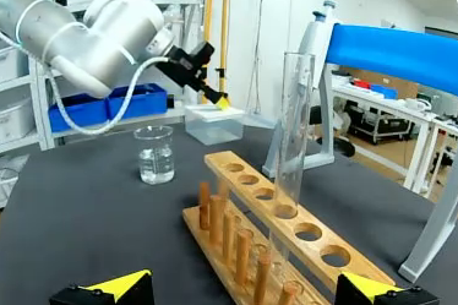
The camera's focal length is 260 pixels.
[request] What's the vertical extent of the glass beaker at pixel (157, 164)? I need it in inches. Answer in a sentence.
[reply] I'd say 3.1 inches.
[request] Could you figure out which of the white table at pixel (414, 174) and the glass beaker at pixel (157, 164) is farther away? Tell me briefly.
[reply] The white table, I'd say.
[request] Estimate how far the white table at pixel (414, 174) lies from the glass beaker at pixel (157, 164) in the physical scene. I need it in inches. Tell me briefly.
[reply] About 71.5 inches apart.
